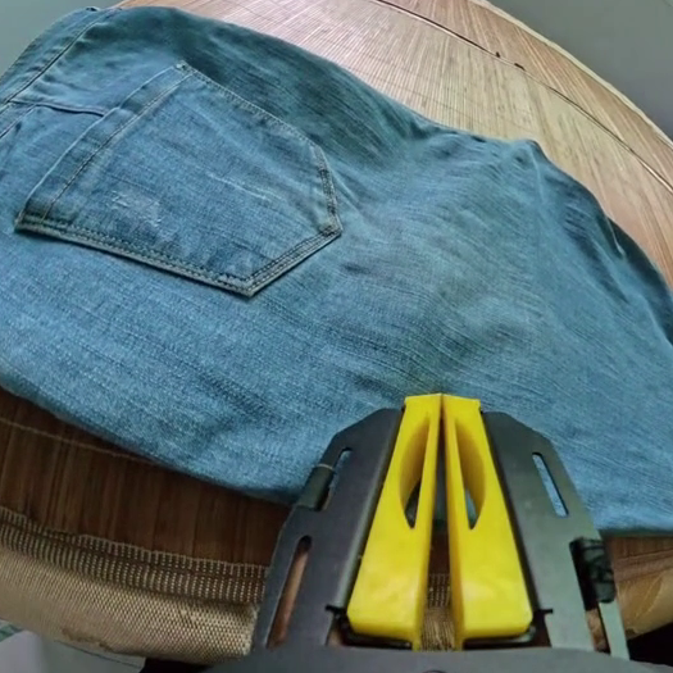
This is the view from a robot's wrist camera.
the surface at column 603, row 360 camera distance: 22.2 cm
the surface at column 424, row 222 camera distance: 22.9 cm
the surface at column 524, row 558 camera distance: 5.7 cm
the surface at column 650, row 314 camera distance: 27.5 cm
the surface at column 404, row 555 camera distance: 6.5 cm
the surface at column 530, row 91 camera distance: 47.3 cm
